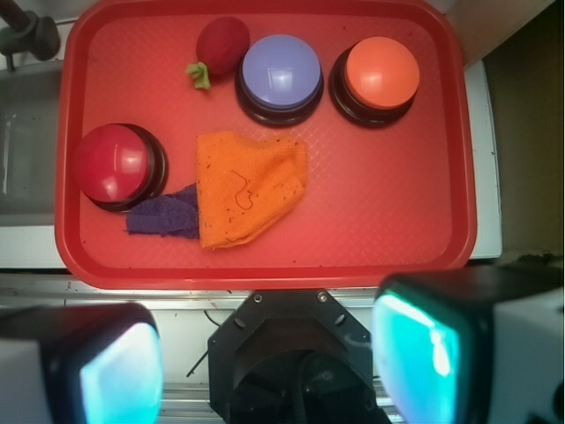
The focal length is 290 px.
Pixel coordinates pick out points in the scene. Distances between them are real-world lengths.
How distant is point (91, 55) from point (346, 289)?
14.04 inches

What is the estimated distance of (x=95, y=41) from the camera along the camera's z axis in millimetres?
290

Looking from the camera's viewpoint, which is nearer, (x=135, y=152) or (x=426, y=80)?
(x=135, y=152)

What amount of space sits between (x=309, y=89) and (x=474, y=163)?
0.198 m

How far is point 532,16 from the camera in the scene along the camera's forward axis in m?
0.204

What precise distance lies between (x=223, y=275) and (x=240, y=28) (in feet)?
0.751

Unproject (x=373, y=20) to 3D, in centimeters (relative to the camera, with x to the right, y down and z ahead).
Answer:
(11.4, -21.0, 29.9)

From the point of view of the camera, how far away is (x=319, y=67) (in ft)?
0.868

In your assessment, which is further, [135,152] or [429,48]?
[429,48]

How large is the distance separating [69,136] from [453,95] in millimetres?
387

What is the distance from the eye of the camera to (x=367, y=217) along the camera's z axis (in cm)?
28.6

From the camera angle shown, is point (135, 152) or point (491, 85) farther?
point (491, 85)

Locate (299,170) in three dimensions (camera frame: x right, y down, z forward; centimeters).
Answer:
(2.9, -4.2, 27.4)

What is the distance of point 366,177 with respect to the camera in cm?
28.9

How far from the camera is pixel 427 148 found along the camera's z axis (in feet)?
0.959

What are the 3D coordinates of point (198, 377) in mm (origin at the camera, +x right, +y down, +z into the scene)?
(-68, 157, 278)

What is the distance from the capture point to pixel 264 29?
0.295m

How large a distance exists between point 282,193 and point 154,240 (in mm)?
131

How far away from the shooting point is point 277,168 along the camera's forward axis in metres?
0.266

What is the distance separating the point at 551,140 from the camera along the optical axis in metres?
0.238

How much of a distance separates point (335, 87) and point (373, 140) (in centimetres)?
6.5
